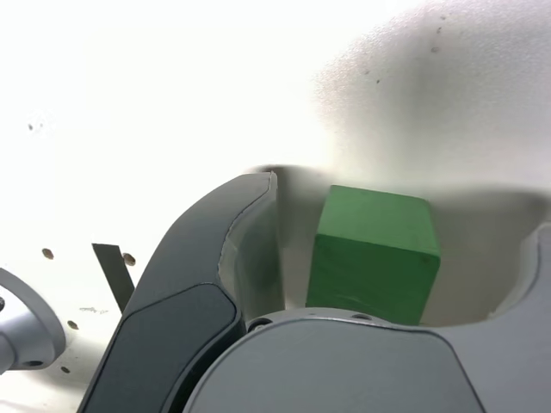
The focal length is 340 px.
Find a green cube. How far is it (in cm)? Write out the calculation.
Location: (372, 256)
Opposite edges: (314, 244), (439, 265)
Span in the image = √((439 - 314)² + (265 - 244)²) = 127 px
Real span ≈ 3.9 cm
Depth = focal length · real span / span in the image = 340 · 3.9 / 127 = 10.4 cm
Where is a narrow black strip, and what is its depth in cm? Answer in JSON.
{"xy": [113, 272], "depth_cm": 20.9}
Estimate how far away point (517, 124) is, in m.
0.114
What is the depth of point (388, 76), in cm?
11.8
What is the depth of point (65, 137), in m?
0.170
